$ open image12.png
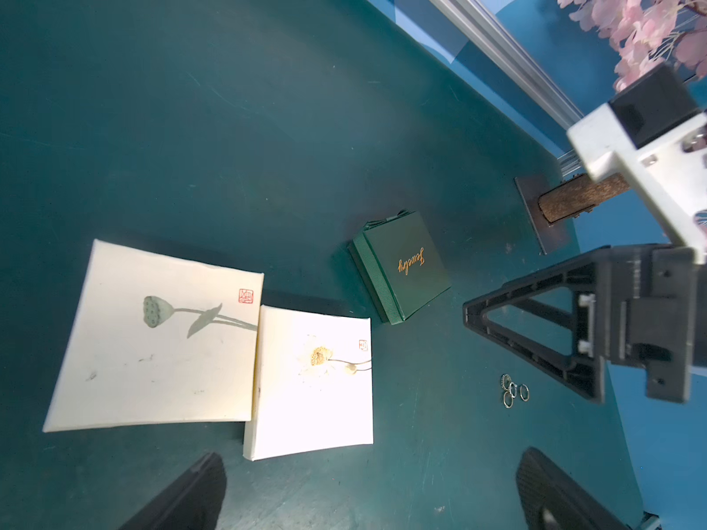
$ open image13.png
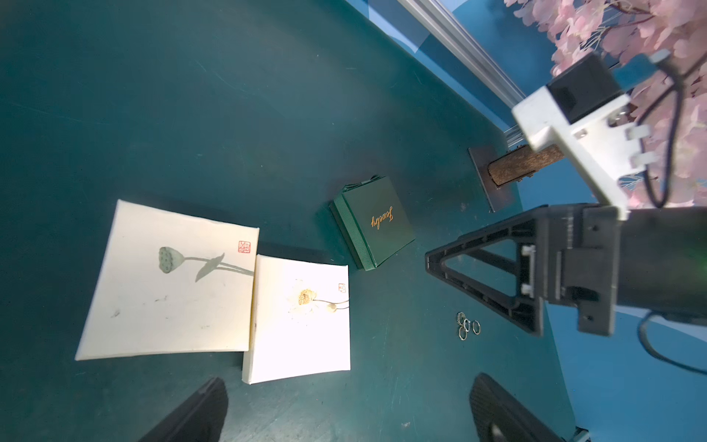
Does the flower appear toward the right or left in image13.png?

Left.

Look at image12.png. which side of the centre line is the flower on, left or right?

Left.

